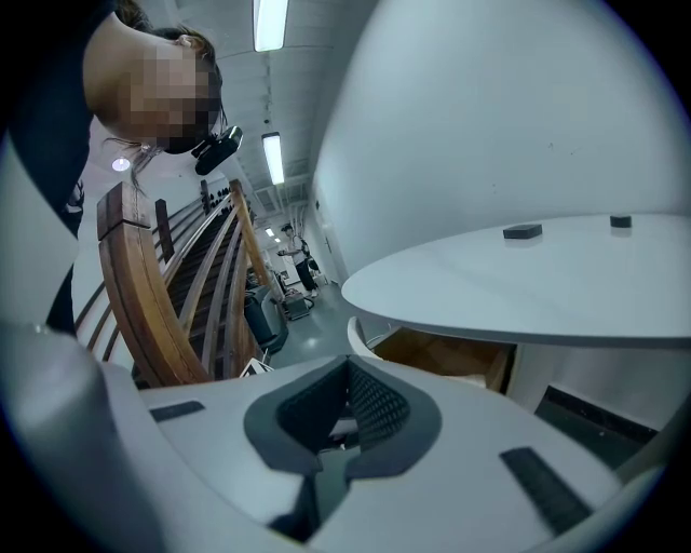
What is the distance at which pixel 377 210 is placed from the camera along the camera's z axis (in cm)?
126.0

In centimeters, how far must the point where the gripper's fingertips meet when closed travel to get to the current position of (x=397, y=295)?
11.9

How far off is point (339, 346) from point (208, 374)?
124.8cm

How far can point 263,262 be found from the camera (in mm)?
2226

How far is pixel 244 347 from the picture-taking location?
1.099 m

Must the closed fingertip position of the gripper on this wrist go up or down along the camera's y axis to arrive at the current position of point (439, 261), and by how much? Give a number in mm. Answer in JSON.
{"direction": "up", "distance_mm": 77}

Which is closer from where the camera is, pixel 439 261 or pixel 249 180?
pixel 439 261

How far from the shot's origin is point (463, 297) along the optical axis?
138mm

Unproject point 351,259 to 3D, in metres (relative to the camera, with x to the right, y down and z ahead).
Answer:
(0.037, -0.208, 2.323)

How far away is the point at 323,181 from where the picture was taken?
2.236 m

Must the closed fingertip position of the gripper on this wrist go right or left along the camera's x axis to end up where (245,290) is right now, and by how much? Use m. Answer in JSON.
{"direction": "left", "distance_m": 1.124}

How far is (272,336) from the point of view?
5.485 ft

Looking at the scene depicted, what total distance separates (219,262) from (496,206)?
1.987 metres

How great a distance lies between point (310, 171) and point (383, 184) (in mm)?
2236

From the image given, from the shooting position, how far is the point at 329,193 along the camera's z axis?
2.167m

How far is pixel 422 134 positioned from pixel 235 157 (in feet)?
7.761

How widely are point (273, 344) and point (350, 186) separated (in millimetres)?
1872

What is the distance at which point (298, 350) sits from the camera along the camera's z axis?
5.571 feet

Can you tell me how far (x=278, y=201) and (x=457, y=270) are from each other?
13.392 ft

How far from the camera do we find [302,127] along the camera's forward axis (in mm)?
1705

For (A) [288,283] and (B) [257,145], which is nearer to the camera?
(B) [257,145]

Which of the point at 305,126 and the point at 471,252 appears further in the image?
the point at 305,126

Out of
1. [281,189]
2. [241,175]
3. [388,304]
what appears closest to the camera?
[388,304]

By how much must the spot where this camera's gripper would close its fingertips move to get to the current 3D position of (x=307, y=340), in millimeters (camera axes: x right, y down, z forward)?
(-495, 748, 1748)

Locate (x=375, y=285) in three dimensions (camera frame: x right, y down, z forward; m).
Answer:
(0.045, 0.019, 0.273)

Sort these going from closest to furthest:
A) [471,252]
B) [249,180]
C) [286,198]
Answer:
[471,252]
[249,180]
[286,198]

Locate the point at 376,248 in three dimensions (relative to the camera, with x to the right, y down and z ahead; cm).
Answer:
(25.9, -24.0, 152.1)
